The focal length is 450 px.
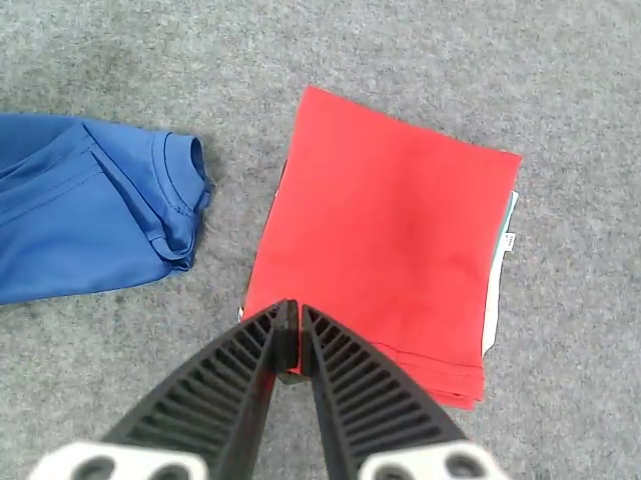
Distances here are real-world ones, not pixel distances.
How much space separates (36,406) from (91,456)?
0.261 m

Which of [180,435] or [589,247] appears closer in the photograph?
[180,435]

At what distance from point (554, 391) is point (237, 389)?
348 mm

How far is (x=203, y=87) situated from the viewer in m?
0.337

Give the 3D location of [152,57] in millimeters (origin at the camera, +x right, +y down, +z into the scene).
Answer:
(-130, -134, 332)

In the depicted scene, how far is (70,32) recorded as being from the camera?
1.050ft

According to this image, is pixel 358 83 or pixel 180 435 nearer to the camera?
pixel 180 435

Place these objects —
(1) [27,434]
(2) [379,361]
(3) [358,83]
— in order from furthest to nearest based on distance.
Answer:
1. (3) [358,83]
2. (1) [27,434]
3. (2) [379,361]

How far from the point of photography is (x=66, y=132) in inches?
11.75

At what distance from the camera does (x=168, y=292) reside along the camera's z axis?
1.008 ft

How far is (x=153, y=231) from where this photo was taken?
29.3 centimetres

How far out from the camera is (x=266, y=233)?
269mm

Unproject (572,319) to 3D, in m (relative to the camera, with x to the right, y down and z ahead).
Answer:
(0.204, 0.067, 0.382)

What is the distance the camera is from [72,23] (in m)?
0.322

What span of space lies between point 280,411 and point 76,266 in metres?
0.163

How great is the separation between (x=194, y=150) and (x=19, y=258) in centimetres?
12.5

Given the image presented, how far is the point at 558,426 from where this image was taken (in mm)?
362

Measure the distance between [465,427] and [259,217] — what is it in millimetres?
222

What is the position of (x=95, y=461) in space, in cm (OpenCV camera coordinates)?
(-3.7, 3.4, 7.0)

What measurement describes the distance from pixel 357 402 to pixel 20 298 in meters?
0.267

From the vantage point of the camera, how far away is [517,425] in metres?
0.354

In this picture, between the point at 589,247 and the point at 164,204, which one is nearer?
the point at 164,204

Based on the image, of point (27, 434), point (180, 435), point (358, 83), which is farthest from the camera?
point (358, 83)
